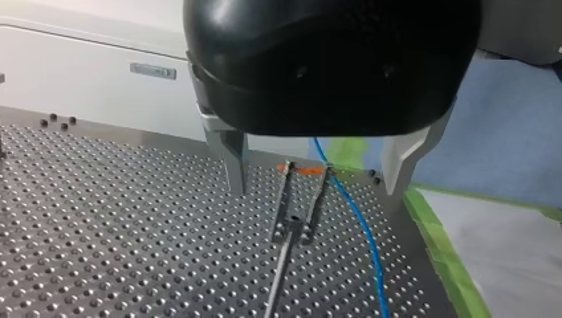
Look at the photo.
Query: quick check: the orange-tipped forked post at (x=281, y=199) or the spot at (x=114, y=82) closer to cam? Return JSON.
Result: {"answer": "orange-tipped forked post at (x=281, y=199)"}
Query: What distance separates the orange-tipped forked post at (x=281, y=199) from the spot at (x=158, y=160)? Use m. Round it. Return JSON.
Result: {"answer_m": 0.36}
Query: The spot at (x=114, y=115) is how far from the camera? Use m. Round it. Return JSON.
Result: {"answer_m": 1.10}
